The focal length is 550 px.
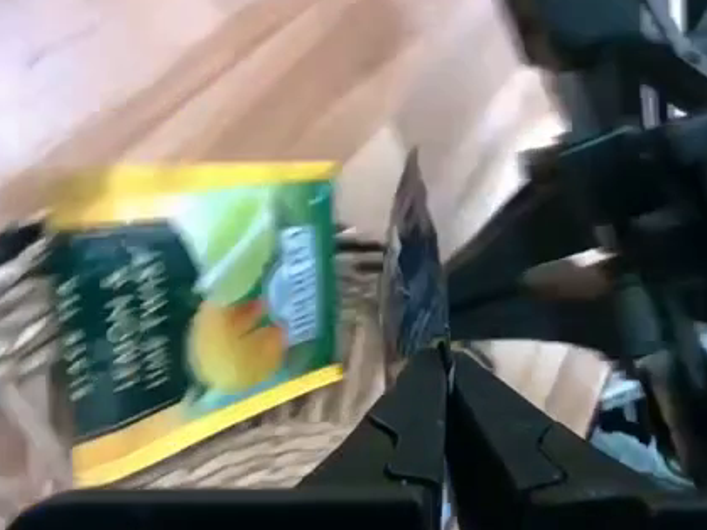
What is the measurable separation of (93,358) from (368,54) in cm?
11.7

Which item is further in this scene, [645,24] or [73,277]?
[645,24]

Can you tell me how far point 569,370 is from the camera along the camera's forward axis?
339mm

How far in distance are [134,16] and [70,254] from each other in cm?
5.2

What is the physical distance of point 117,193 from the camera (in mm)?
115

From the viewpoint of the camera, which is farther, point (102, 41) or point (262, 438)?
point (262, 438)

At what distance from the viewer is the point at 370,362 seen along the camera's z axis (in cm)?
18.7

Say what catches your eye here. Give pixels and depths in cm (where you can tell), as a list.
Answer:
- yellow-green sachet (186, 306): 12.8 cm
- dark sachet (410, 289)

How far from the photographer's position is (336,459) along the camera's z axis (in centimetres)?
6.3

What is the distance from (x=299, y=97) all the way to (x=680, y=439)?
0.516 ft

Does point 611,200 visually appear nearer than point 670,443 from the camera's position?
Yes

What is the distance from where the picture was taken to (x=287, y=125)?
0.154 metres

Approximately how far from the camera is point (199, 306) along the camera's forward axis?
13.0 cm

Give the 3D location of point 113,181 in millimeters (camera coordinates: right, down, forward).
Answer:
(-48, -17, 115)

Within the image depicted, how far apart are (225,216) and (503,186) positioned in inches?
5.96

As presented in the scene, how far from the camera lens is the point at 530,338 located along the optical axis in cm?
17.1

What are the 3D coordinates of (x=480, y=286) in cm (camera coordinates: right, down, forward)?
(4.0, 0.7, 17.1)

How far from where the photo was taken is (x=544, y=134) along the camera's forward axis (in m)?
0.268
